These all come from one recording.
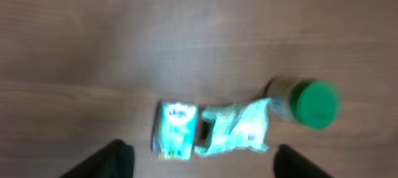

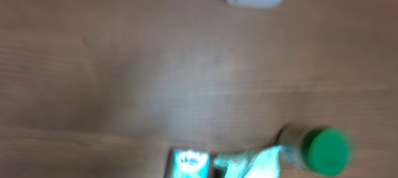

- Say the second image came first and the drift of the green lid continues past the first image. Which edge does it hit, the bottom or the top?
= the top
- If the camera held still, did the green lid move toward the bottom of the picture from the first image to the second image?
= yes
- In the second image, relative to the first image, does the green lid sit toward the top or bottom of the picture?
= bottom
